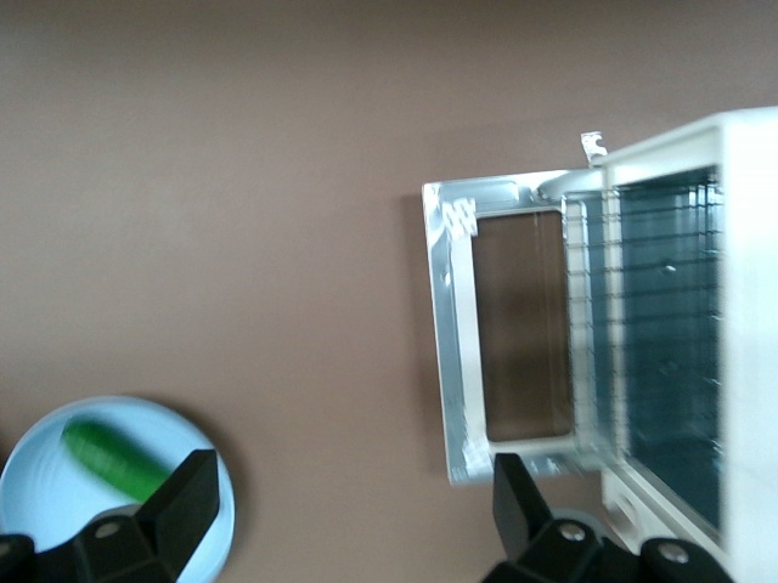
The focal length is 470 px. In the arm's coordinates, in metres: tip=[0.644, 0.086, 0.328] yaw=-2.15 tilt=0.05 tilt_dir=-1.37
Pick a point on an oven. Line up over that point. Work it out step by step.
Oven: at (742, 269)
Going straight down, the gripper lands at: (376, 314)
Error right in the image ≈ 0.215 m
Error up in the image ≈ 0.051 m
Image right, in the arm's axes = (cos(yaw), sin(yaw)) = (cos(-2.15), sin(-2.15)) = (-0.547, -0.837)
Image up, in the arm's axes = (-sin(yaw), cos(yaw)) = (0.837, -0.547)
Move = error right × image right + error up × image up = 0.215 × (-0.547, -0.837) + 0.051 × (0.837, -0.547) = (-0.075, -0.208) m
Goal = tip + move = (0.644, 0.086) + (-0.075, -0.208) = (0.569, -0.122) m
Distance to move = √((-0.075)² + (-0.208)²) = 0.221 m
Lined up before the move (within 0.02 m)? 0.221 ≥ 0.02, so no
